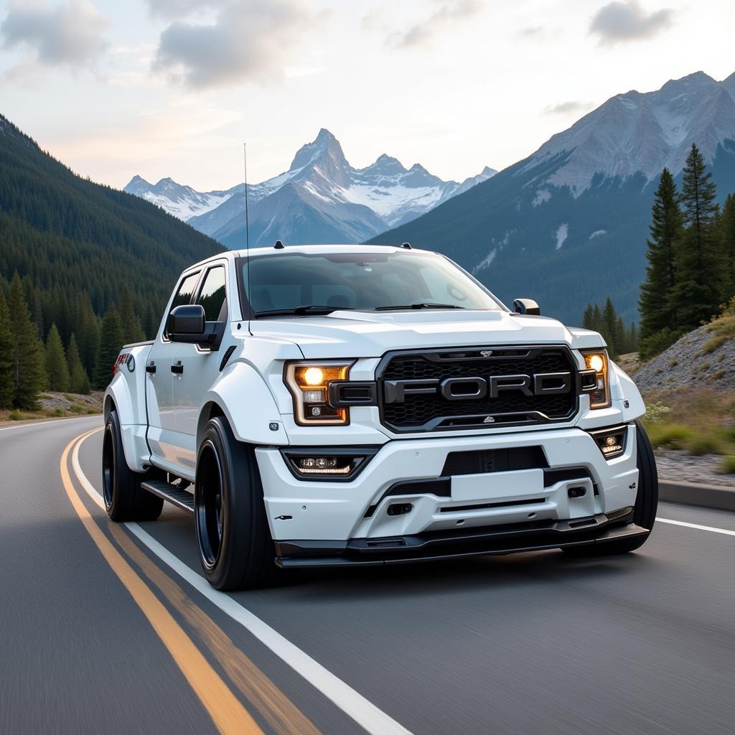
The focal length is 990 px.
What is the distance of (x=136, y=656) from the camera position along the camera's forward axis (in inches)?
169

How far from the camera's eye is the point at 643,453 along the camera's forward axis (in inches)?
228

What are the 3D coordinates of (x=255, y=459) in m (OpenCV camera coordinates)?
(-0.59, 0.49, 5.22)

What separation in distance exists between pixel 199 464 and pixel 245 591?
32.6 inches

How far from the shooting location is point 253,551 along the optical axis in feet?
17.1

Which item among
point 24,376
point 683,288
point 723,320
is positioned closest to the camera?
point 723,320

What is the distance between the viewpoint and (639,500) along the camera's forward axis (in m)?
5.73

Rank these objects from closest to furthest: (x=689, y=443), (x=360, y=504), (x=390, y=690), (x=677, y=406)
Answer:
(x=390, y=690) → (x=360, y=504) → (x=689, y=443) → (x=677, y=406)

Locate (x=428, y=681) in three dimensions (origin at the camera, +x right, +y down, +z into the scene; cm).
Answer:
(23, 119, 374)

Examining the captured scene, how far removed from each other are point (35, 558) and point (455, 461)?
12.1 feet

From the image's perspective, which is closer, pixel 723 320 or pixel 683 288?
pixel 723 320

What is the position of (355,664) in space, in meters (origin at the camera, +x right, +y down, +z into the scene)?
(-0.05, 1.21, 4.02)

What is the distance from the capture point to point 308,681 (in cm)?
381

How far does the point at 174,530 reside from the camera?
26.9 ft

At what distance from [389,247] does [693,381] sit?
17.6 meters

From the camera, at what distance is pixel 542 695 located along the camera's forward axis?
3533 millimetres

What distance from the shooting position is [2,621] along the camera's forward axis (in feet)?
16.9

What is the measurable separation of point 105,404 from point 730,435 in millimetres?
6650

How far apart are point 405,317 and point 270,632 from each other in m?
1.91

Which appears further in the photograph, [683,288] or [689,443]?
[683,288]

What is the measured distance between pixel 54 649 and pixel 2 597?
4.77 feet

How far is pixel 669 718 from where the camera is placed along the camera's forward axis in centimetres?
325
